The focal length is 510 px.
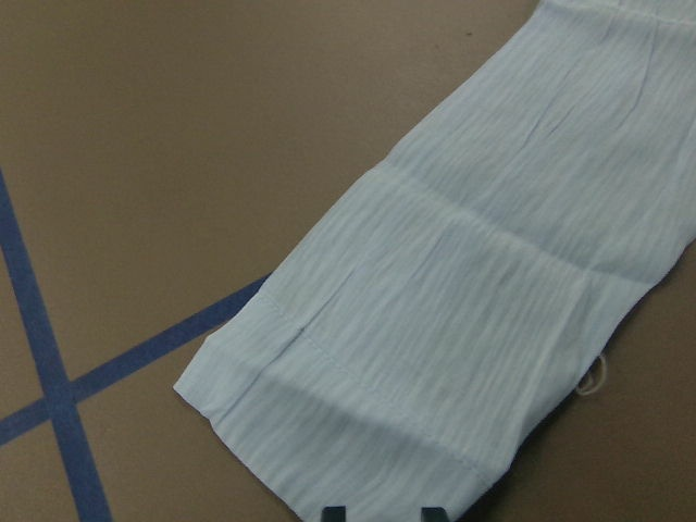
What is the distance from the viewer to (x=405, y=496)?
164 mm

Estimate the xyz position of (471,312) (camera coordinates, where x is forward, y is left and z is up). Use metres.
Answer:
(0.195, -0.047, -0.019)

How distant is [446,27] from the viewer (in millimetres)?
287

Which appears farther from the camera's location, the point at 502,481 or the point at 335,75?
the point at 335,75

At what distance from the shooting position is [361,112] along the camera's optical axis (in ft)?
0.846

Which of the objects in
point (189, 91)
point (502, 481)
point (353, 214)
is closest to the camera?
point (502, 481)

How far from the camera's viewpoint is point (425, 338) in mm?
191

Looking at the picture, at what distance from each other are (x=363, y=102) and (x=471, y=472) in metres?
0.182

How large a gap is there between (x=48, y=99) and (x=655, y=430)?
32.7 centimetres

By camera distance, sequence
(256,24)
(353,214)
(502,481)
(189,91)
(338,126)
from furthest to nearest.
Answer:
(256,24) → (189,91) → (338,126) → (353,214) → (502,481)

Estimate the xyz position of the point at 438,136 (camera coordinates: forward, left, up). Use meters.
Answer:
(0.245, -0.044, 0.062)

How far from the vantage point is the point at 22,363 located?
0.656 feet

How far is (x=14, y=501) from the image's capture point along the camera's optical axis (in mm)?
174

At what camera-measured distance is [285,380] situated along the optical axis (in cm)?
18.6

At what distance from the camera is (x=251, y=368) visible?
189 millimetres

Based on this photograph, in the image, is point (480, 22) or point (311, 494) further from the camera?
point (480, 22)

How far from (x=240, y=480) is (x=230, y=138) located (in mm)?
161

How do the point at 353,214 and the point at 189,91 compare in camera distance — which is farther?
the point at 189,91

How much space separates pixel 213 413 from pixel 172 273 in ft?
0.215

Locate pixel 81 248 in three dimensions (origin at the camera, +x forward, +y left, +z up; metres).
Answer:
(0.226, 0.120, 0.007)

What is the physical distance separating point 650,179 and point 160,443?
0.228 meters

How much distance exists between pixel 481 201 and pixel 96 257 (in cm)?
17.1

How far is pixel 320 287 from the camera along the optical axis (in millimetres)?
206
